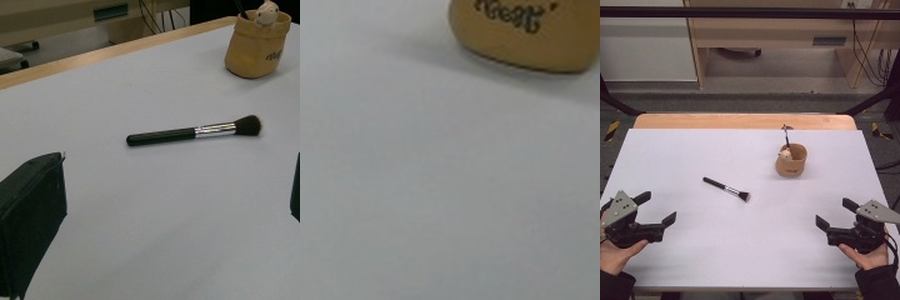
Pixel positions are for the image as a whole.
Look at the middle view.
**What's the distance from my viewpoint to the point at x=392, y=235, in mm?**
225

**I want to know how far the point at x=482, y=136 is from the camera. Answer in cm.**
26.1

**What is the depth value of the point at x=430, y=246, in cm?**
22.1

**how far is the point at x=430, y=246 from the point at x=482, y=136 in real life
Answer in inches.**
2.4

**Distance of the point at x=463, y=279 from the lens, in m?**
0.210

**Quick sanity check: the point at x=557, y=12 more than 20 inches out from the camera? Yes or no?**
No

